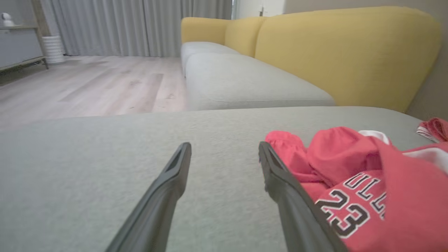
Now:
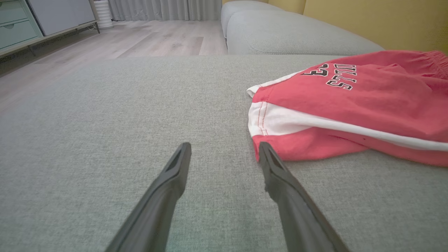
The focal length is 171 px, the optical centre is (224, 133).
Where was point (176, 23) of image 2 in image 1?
[136, 59]
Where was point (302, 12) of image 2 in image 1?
[254, 55]
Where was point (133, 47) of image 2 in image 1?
[85, 85]
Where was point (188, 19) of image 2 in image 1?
[148, 55]
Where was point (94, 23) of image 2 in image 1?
[42, 59]
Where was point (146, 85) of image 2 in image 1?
[58, 179]
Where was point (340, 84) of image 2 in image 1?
hidden
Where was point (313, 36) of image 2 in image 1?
[263, 83]
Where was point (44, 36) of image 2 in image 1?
out of view
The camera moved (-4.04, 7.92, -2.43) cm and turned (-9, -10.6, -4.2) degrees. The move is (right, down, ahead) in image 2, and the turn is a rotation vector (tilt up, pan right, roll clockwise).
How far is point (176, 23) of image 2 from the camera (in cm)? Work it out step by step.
Match in image 1: (136, 59)
Lens distortion: small
Without the rotation = (136, 59) rotated by (9, 10.6, 4.2) degrees = (174, 26)
Parallax in y = 26 − 23 = 3 px, too small to triangulate
Estimated depth ≈ 281.1 cm
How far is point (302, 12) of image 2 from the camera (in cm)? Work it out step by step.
Match in image 1: (254, 55)
Lens distortion: small
Without the rotation = (254, 55) rotated by (9, 10.6, 4.2) degrees = (300, 18)
Parallax in y = 18 − 12 = 6 px, too small to triangulate
Estimated depth ≈ 136.5 cm
